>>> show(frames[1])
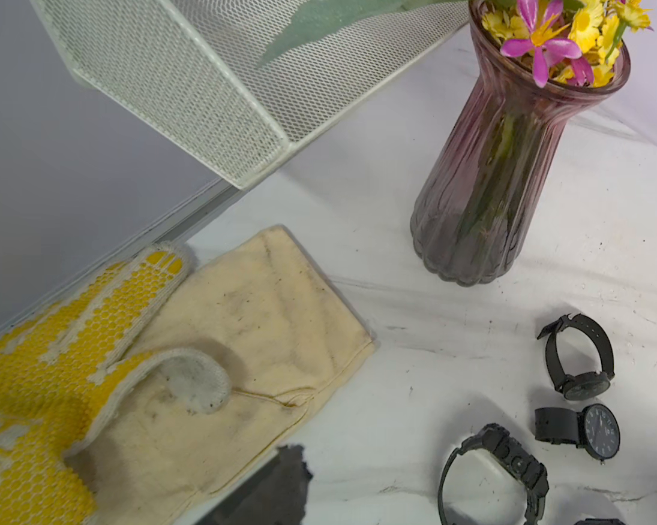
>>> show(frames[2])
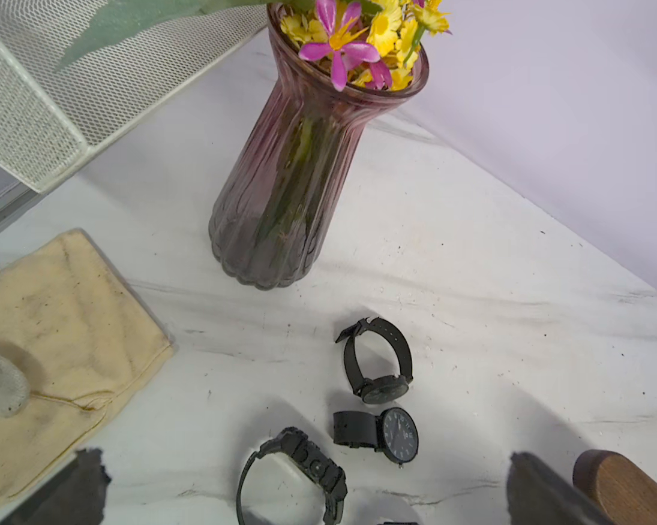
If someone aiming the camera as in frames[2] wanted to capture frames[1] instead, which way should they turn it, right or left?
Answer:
left
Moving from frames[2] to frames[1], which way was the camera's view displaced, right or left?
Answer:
left
